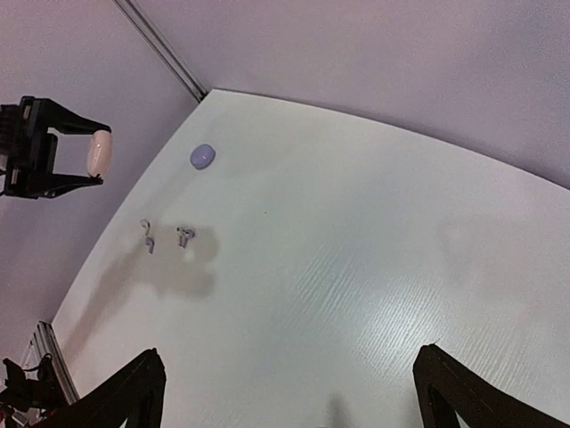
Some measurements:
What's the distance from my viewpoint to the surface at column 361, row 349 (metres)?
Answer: around 0.300 m
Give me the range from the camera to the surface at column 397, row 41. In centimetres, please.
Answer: around 29.0 cm
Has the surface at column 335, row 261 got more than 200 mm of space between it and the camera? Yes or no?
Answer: yes
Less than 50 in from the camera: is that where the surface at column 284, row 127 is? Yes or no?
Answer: yes
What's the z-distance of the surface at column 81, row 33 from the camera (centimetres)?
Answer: around 44.3 cm
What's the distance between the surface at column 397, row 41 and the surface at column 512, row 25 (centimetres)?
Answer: around 13.4 cm
